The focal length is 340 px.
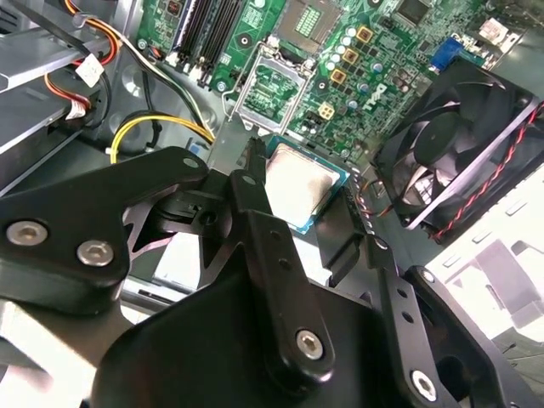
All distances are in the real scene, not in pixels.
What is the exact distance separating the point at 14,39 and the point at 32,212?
20.0 cm

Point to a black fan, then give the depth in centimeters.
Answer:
(450, 145), 20.1 centimeters

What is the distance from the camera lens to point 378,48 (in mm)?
274

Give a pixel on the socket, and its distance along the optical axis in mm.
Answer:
[276, 90], 296 mm

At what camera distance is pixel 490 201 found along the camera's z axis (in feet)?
0.572

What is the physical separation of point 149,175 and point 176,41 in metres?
0.201

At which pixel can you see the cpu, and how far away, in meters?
(298, 183), 0.147 meters

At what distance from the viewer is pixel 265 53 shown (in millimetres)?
275

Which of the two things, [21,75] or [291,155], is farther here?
[21,75]

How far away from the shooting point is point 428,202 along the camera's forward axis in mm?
194

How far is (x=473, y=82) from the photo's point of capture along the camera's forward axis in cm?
21.0

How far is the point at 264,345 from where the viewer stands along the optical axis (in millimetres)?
65

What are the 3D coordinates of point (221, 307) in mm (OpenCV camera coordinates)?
(-10, 22, 70)

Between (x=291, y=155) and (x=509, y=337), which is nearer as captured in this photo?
(x=291, y=155)

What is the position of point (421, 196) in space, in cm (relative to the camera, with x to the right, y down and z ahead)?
(9.2, -0.3, 20.7)

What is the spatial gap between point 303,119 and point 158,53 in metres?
0.136

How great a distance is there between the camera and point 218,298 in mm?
72

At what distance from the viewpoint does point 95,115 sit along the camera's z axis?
0.321 metres

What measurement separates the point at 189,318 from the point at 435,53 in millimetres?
295

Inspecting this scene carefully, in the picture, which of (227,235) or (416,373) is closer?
(416,373)
